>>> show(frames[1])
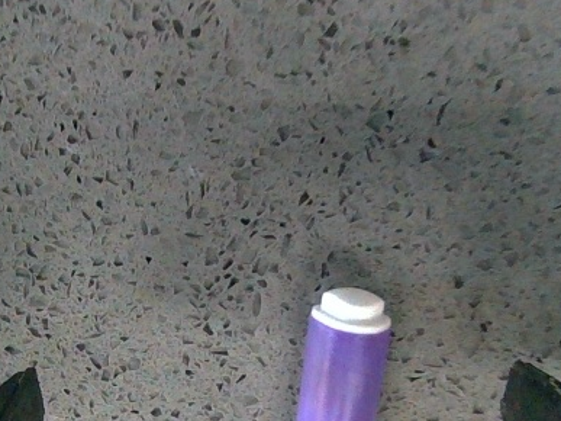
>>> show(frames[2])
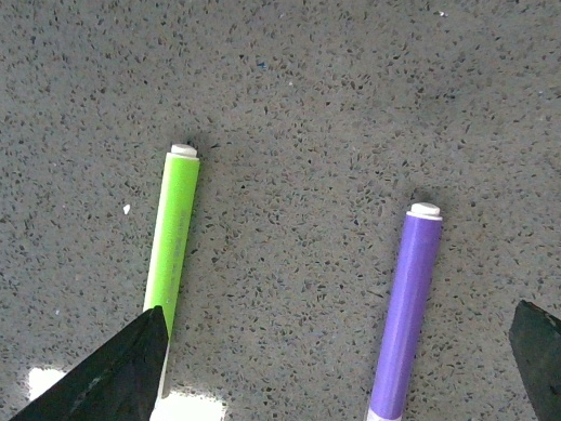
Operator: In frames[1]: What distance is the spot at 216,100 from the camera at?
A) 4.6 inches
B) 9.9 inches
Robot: A
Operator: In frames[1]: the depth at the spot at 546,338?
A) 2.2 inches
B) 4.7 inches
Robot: B
